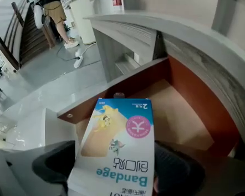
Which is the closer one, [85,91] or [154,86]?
[154,86]

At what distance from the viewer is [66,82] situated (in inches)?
30.66

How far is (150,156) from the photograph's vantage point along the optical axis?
0.223 ft

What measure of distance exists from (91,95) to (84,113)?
0.05m

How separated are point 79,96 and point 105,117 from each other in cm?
89.2

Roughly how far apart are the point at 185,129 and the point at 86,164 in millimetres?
173

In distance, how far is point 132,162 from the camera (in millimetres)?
65

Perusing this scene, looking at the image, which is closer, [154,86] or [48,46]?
[154,86]

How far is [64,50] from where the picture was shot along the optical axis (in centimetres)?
117.9

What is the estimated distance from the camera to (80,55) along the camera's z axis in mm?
939

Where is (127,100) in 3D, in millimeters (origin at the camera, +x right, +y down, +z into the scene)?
(7, 3, 107)

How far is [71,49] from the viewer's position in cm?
113.8

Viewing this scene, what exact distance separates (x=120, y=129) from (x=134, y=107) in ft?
0.10

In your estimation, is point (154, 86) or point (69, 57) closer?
point (154, 86)

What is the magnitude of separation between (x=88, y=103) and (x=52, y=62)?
4.603 feet

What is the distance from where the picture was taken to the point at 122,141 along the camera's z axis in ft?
0.26

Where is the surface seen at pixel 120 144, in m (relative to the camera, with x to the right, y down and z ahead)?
(-0.001, 0.048, 0.078)

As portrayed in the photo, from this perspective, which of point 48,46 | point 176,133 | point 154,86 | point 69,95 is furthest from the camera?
point 48,46

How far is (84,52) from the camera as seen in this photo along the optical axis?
96.4cm

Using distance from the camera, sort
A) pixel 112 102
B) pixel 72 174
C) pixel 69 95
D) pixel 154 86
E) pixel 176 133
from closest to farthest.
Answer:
pixel 72 174, pixel 112 102, pixel 176 133, pixel 154 86, pixel 69 95

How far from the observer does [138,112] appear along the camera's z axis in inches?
3.92

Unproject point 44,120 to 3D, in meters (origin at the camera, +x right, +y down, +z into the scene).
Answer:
(-0.134, 0.037, 0.105)

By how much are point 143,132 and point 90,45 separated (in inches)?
55.11
